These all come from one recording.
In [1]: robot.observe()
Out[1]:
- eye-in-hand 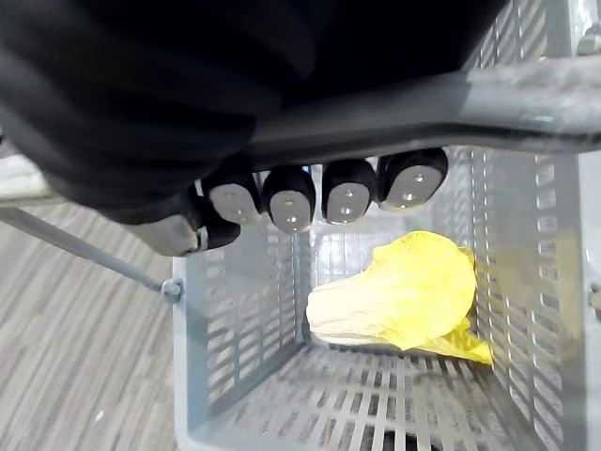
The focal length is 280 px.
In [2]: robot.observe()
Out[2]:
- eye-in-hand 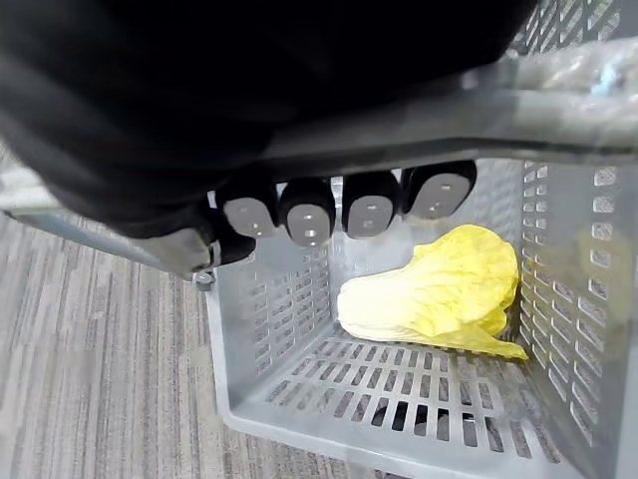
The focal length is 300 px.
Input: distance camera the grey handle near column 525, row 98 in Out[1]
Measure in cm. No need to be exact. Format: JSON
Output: {"result_cm": 6}
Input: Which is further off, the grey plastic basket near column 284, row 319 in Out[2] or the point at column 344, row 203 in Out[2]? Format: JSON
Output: {"result": "grey plastic basket near column 284, row 319 in Out[2]"}
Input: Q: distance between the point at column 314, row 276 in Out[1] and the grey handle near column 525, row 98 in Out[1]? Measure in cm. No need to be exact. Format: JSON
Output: {"result_cm": 34}
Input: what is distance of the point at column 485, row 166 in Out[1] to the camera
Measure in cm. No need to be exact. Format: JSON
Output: {"result_cm": 26}
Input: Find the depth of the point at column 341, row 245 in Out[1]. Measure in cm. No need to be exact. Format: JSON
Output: {"result_cm": 37}
